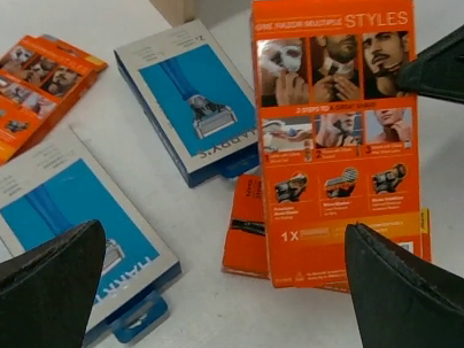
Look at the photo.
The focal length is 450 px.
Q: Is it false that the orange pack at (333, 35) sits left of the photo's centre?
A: yes
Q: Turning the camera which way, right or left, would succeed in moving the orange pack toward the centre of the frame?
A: right
